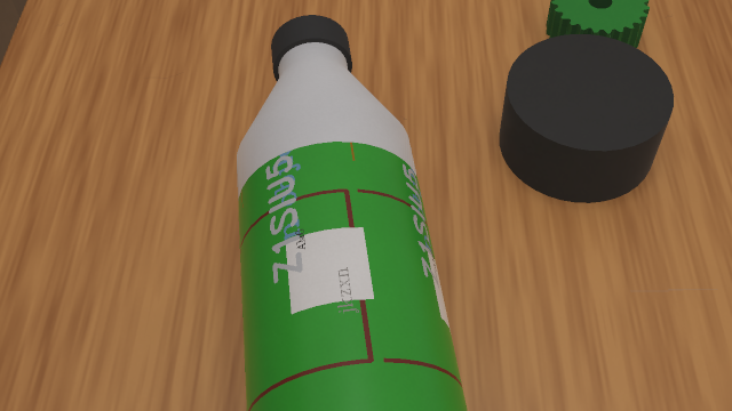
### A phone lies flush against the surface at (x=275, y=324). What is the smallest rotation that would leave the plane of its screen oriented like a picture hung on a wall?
~51 deg

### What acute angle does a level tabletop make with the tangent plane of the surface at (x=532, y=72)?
~0 deg

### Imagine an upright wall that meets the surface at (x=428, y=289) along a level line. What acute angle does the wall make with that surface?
~36 deg

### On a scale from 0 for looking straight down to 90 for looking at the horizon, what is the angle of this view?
~37 deg

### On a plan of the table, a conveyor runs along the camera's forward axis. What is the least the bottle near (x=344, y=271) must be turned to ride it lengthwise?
~5 deg

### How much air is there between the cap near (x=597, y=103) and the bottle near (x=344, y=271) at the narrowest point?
~4.2 cm

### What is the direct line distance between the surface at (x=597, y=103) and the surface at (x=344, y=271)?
~12.8 cm

